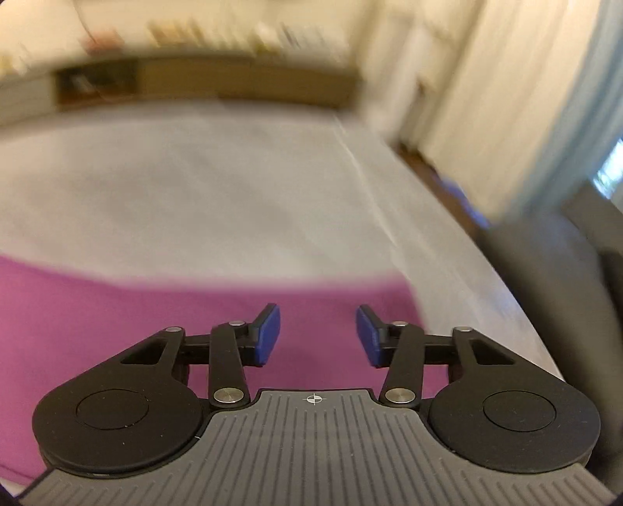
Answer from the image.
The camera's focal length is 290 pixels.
i need the depth for the surface at <507, 136>
(Unit: centimeters) Leave out the unit.
Answer: 122.4
What depth would a depth sensor at the camera report for the surface at <354, 23> (centimeters)? Leave out the unit.
Answer: 137.7
Estimate the distance from the camera to the surface at <301, 331>. (Unit: centimeters) Leave out the unit.
Answer: 21.1
Estimate the distance from the camera to the surface at <106, 307>. (Unit: centimeters) Leave out the unit.
Answer: 17.1
Taking depth into account, what's the distance between the surface at <106, 307> and the surface at <556, 198> (centimeters)? Leave out the unit.
Answer: 174.9
